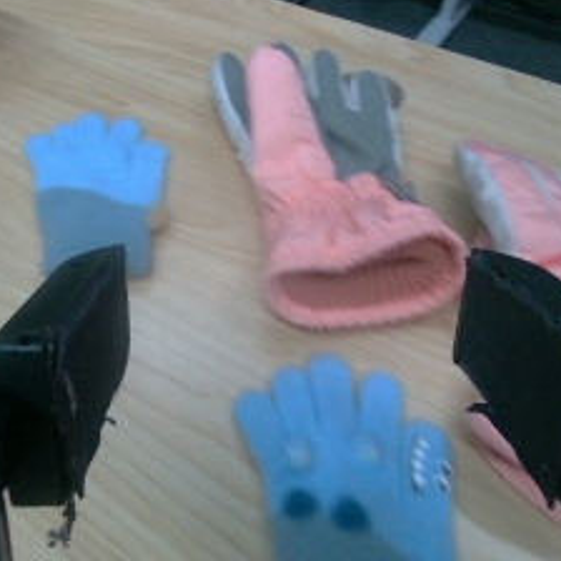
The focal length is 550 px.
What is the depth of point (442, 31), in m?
1.537
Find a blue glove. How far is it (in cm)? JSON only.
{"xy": [351, 464], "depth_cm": 22.2}
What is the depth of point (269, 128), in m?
0.298
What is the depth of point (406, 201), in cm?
26.5
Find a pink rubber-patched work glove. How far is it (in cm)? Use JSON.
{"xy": [364, 251], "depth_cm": 23.8}
